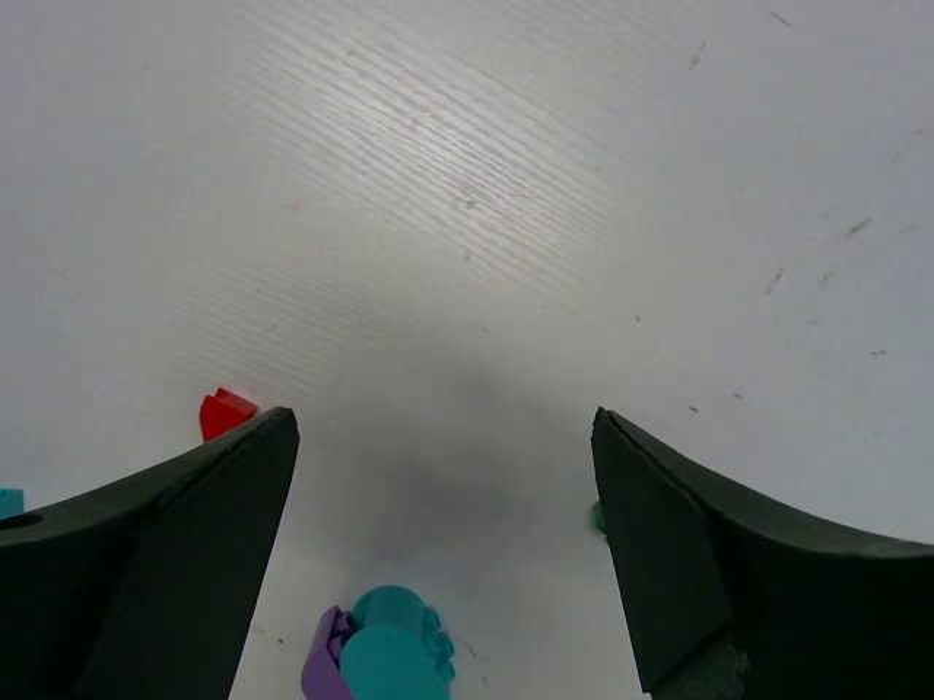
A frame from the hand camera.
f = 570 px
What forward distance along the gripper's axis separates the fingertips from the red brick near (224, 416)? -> 5.4 centimeters
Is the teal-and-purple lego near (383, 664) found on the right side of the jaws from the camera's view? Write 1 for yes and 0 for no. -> 0
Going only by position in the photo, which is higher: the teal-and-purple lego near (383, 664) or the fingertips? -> the fingertips
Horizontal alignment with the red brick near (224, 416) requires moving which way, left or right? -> left
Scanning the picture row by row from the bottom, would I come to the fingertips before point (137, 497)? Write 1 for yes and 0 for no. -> 0
